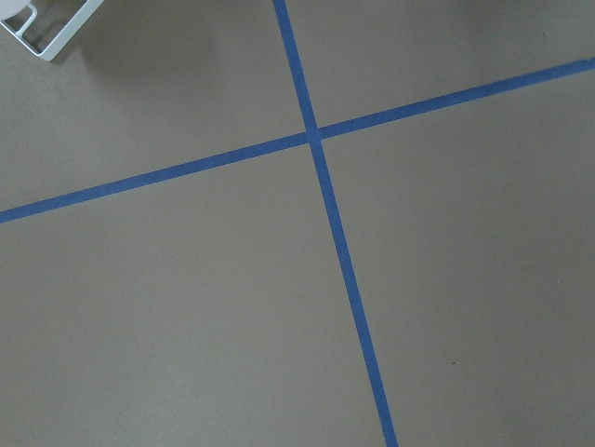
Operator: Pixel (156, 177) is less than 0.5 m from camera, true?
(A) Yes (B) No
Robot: A
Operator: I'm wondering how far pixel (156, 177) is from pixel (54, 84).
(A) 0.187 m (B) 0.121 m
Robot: B
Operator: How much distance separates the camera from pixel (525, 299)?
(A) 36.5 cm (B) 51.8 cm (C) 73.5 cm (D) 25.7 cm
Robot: A
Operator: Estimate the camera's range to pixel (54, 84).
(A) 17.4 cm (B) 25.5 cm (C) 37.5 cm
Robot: C
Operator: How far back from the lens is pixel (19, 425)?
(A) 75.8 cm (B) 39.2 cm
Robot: B
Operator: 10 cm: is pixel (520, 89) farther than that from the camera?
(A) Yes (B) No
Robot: A
